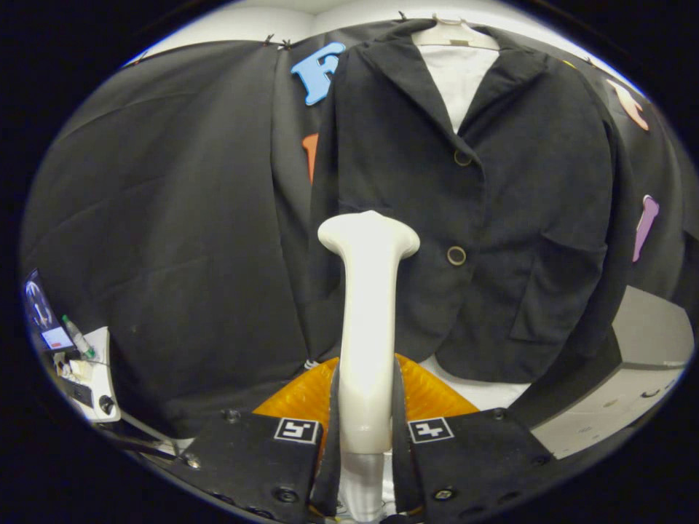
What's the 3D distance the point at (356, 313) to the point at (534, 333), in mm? 203 mm
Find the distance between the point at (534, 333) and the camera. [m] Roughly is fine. 0.18 m
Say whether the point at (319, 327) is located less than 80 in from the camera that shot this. yes
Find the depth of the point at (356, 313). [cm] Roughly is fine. 12 cm
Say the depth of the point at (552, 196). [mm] 140 mm
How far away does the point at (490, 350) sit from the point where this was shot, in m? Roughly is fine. 0.20 m
